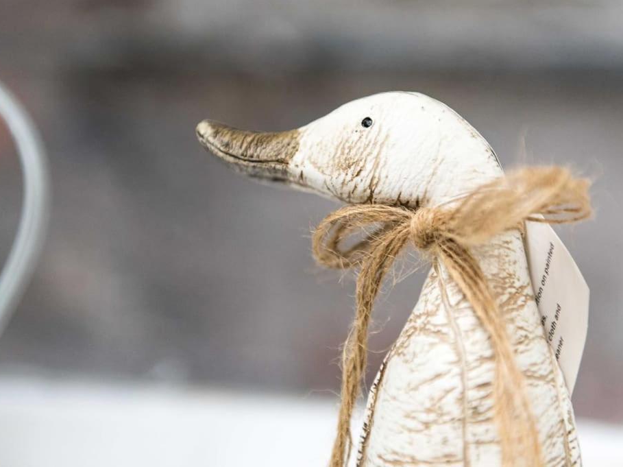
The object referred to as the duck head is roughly 7.5 cm long.
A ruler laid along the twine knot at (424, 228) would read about 1.0 cm.
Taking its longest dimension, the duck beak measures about 2.7 cm.
